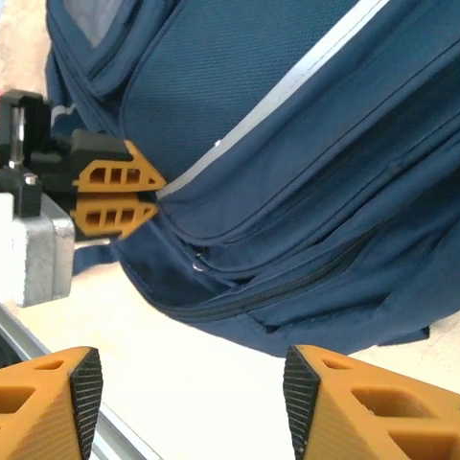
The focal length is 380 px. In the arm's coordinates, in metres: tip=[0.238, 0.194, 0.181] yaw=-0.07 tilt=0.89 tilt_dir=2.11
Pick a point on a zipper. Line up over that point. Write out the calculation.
Zipper: pixel (336, 267)
Spot straight below the gripper: (337, 343)
Error right in the image ≈ 0.008 m
Error up in the image ≈ 0.037 m
Image right, in the arm's axes = (cos(yaw), sin(yaw)) = (cos(-0.07), sin(-0.07)) = (0.998, -0.070)
Image up, in the arm's axes = (-sin(yaw), cos(yaw)) = (0.070, 0.998)
Move = error right × image right + error up × image up = 0.008 × (0.998, -0.070) + 0.037 × (0.070, 0.998) = (0.011, 0.036) m
Goal = tip + move = (0.238, 0.194) + (0.011, 0.036) = (0.249, 0.230) m
Distance to move = √(0.011² + 0.036²) = 0.038 m
Lined up already (within 0.02 m)? 0.038 ≥ 0.02, so no
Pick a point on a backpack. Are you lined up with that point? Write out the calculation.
Backpack: pixel (319, 134)
Spot straight below the gripper: (337, 343)
Error right in the image ≈ 0.016 m, ignoring height (the point only appears left of the landing spot because of the viewpoint)
Error up in the image ≈ 0.089 m
Image right, in the arm's axes = (cos(yaw), sin(yaw)) = (cos(-0.07), sin(-0.07)) = (0.998, -0.070)
Image up, in the arm's axes = (-sin(yaw), cos(yaw)) = (0.070, 0.998)
Move = error right × image right + error up × image up = 0.016 × (0.998, -0.070) + 0.089 × (0.070, 0.998) = (0.022, 0.088) m
Goal = tip + move = (0.238, 0.194) + (0.022, 0.088) = (0.260, 0.282) m
Distance to move = √(0.022² + 0.088²) = 0.091 m
Lined up (within 0.02 m)? 0.091 ≥ 0.02, so no
